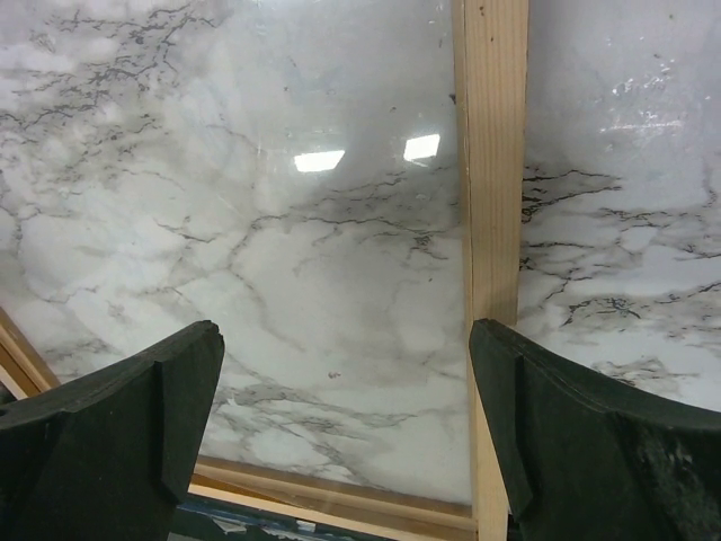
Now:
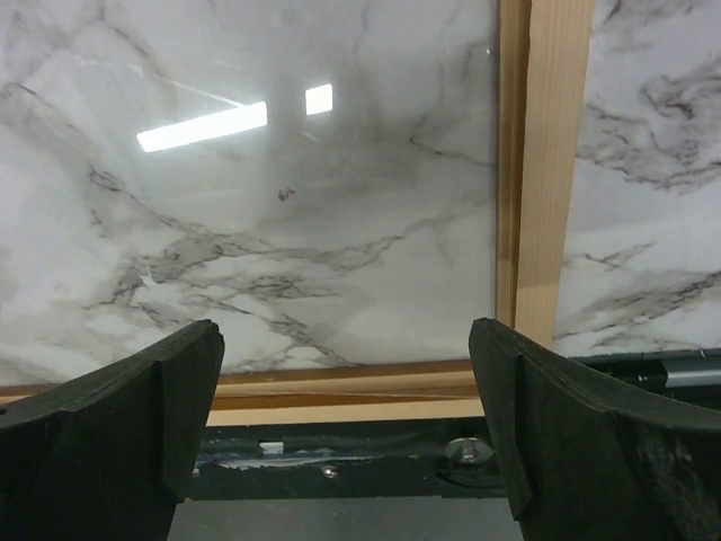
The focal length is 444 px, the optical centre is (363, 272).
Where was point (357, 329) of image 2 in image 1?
[379, 464]
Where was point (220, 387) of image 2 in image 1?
[271, 480]
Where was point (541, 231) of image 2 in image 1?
hidden
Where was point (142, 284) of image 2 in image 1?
[227, 403]
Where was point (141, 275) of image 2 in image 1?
[227, 397]
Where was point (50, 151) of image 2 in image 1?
[182, 322]
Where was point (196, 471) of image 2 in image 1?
[244, 529]
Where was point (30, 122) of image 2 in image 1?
[175, 306]
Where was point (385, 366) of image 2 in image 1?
[400, 494]
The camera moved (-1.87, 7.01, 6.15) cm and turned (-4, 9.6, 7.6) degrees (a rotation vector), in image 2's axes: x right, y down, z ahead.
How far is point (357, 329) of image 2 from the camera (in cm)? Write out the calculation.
Match in image 1: (379, 464)
Lens distortion: small
With the camera's turn undone = (379, 464) rotated by (4, -9.6, -7.6) degrees = (328, 430)
Shift in y = 430 − 329 = 101 px
Pixels from centre = 430 − 272 = 158 px
Depth = (focal length × move down − pixels from centre × move ahead) ÷ shift = (444 × 7.01 − 158 × 6.15) ÷ 101 = (3112.44 − 971.7) ÷ 101 = 2140.74 ÷ 101 = 21.2 cm
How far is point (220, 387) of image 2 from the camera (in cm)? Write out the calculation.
Match in image 1: (271, 480)
Lens distortion: small
With the camera's turn undone = (271, 480) rotated by (4, -9.6, -7.6) degrees = (222, 467)
Shift in y = 467 − 387 = 80 px
Pixels from centre = 467 − 272 = 195 px
Depth = (focal length × move down − pixels from centre × move ahead) ÷ shift = (444 × 7.01 − 195 × 6.15) ÷ 80 = (3112.44 − 1199.25) ÷ 80 = 1913.19 ÷ 80 = 23.9 cm
